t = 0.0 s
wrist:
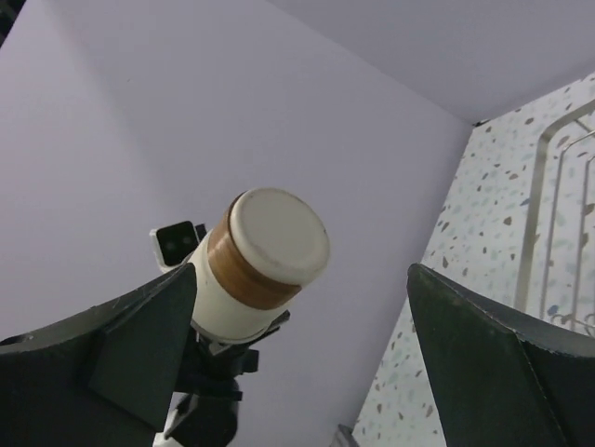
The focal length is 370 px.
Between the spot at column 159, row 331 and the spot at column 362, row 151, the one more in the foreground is the spot at column 159, row 331.
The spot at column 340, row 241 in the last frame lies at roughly 0.778 m from the camera.
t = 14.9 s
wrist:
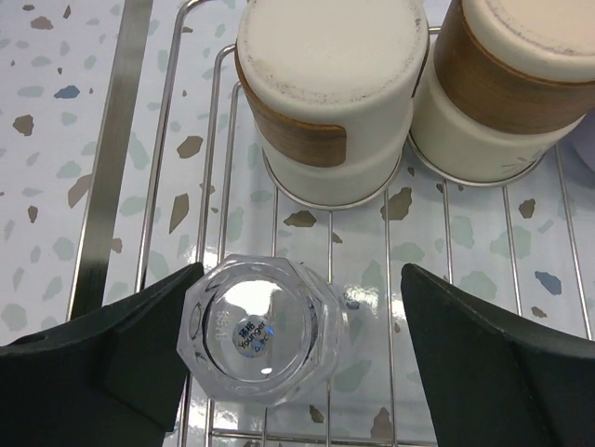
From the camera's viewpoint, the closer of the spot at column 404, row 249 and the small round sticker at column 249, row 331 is the small round sticker at column 249, row 331.
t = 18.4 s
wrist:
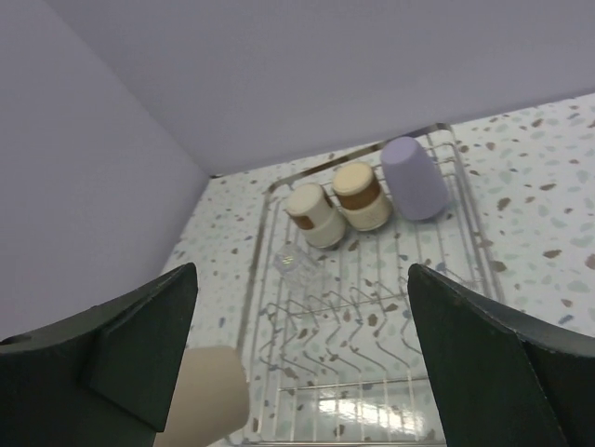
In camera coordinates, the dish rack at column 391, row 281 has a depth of 0.531 m.
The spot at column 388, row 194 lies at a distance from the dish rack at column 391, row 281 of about 0.168 m.
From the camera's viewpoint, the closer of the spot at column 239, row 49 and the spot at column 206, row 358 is the spot at column 206, row 358.
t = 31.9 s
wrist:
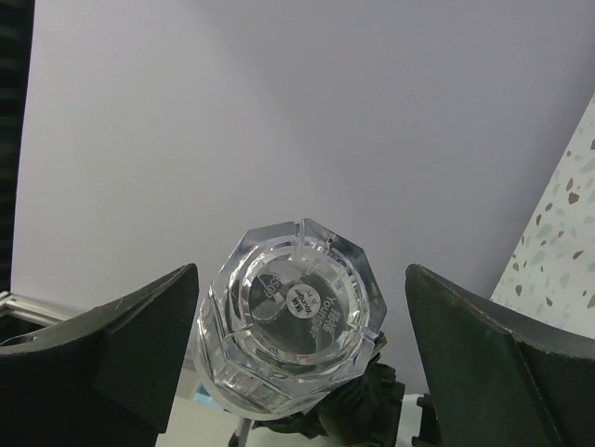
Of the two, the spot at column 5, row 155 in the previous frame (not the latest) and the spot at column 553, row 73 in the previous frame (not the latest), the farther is the spot at column 5, row 155 in the previous frame (not the latest).
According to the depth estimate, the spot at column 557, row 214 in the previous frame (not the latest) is 0.466 m from the camera.
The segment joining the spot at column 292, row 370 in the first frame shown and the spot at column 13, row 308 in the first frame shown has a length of 0.533 m.
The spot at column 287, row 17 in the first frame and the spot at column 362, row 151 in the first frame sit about 0.328 m from each other.
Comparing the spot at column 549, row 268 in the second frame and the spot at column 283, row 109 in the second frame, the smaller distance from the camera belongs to the spot at column 283, row 109 in the second frame.
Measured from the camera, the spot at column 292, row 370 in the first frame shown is 0.748 m away.
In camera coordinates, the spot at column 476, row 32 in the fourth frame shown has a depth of 0.571 m.
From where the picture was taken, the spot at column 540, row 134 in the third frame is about 0.551 m away.
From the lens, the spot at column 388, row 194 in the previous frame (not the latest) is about 0.631 m away.
